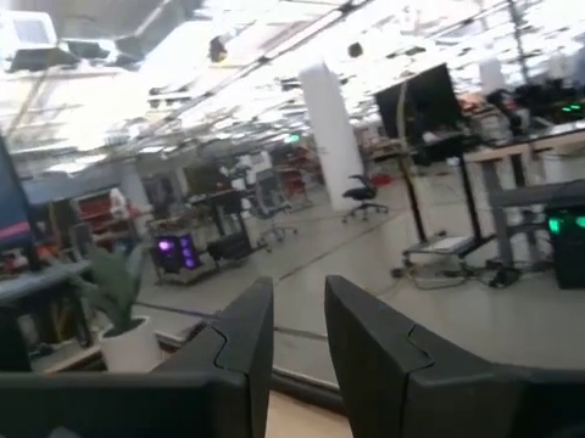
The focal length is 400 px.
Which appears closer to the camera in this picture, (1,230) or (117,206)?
(1,230)

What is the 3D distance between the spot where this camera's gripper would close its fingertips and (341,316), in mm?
19

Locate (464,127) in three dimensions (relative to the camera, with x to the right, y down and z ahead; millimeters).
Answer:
(1261, -677, 3009)

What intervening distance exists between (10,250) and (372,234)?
4101mm

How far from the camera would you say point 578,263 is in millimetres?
2301

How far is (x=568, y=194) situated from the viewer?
2.303 metres

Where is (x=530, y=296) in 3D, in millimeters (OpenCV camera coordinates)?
(1360, 444, 2362)

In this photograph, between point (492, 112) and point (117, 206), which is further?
point (117, 206)

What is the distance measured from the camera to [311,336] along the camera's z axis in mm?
2565

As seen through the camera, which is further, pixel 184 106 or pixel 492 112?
pixel 184 106

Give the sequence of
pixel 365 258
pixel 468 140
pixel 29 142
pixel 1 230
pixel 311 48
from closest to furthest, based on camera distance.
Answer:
pixel 1 230
pixel 468 140
pixel 365 258
pixel 29 142
pixel 311 48

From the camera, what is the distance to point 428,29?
4.844 metres

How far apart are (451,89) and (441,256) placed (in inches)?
52.01

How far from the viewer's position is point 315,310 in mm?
2972

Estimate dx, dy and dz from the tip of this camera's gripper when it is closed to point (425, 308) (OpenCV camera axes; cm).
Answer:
(83.3, 54.6, 244.8)

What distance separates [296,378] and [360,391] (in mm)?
444

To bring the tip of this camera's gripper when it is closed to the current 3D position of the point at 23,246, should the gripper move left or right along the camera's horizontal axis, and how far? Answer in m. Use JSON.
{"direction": "left", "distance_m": 0.687}

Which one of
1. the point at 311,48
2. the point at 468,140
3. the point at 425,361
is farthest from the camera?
the point at 311,48

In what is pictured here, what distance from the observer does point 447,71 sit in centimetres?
294.4

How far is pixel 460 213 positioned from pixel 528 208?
4.588 ft

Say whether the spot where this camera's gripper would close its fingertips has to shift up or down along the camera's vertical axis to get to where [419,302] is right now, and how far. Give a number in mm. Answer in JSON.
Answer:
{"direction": "down", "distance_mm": 529}

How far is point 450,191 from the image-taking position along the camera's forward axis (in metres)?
4.902

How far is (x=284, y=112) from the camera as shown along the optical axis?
5.533 m

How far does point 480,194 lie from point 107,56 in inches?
156.90

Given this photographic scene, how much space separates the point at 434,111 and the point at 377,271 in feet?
4.461

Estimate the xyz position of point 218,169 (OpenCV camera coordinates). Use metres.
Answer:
(-1.033, -0.686, 5.442)

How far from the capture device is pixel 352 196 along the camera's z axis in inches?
229.13
